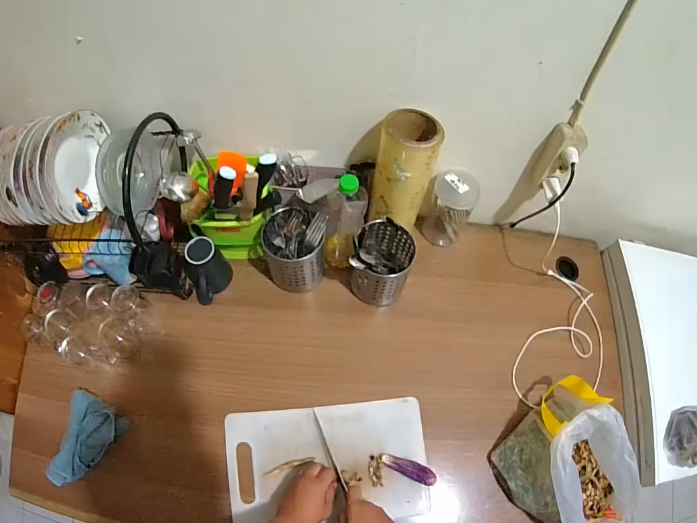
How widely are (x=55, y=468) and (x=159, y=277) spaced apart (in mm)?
451

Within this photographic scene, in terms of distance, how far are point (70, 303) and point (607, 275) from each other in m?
1.24

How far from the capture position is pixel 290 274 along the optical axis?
0.77 meters

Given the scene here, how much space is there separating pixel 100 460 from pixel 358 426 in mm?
534

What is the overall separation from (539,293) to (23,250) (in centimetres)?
118.2

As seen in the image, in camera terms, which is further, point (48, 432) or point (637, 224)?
point (637, 224)

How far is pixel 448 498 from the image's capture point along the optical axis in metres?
0.66

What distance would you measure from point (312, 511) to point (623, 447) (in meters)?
0.55

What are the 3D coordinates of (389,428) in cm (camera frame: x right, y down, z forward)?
(7.7, 30.4, 71.1)

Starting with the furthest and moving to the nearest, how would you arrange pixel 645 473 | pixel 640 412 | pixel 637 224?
pixel 637 224 > pixel 640 412 > pixel 645 473

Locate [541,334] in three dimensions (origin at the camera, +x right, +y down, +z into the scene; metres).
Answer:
(0.418, 0.147, 0.810)

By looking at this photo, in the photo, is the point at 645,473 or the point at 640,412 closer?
the point at 645,473

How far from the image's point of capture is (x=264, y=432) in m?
0.70

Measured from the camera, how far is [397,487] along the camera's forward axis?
659 millimetres

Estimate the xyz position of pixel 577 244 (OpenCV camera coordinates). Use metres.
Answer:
(0.576, -0.058, 0.927)

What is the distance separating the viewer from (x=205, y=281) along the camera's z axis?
0.77 metres

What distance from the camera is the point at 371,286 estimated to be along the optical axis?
764 millimetres

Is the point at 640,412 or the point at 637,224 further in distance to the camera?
the point at 637,224

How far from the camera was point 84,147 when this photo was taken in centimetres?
60.9

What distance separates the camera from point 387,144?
2.121 ft

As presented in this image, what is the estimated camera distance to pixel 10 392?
681mm

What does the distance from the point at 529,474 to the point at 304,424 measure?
431mm

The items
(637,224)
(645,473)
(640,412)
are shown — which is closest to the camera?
(645,473)
